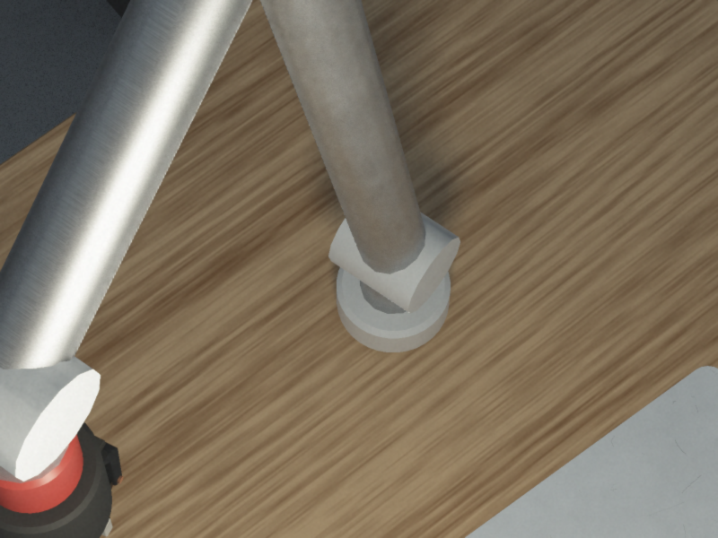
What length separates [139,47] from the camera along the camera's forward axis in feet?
3.212

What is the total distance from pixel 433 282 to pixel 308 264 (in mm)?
129

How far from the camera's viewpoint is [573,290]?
164.9cm

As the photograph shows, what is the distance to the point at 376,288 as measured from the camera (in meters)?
1.547

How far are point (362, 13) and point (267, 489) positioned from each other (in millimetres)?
533

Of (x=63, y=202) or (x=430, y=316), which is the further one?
(x=430, y=316)

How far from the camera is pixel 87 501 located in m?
1.158

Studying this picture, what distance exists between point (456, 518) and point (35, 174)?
0.402 m

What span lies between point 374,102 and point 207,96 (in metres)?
0.496

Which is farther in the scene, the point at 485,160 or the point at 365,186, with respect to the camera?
the point at 485,160

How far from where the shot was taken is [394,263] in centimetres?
150.8

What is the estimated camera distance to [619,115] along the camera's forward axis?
1.705 meters

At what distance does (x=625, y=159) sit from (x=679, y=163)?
40 mm

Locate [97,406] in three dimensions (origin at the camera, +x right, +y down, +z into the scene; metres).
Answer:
(-0.183, 0.097, 1.614)

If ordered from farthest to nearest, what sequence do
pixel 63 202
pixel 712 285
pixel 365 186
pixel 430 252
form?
pixel 712 285 → pixel 430 252 → pixel 365 186 → pixel 63 202

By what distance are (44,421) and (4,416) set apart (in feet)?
0.059

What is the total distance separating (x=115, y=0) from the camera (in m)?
2.769

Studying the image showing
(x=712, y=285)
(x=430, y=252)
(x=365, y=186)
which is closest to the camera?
(x=365, y=186)

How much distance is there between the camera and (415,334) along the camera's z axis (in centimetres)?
160.2

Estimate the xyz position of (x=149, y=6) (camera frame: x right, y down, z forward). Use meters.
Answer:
(-0.089, -0.111, 0.975)

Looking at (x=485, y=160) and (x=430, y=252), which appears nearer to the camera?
(x=430, y=252)

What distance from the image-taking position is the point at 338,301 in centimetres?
161.4

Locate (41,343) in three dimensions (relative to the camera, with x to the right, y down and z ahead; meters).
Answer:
(-0.142, 0.033, 1.029)
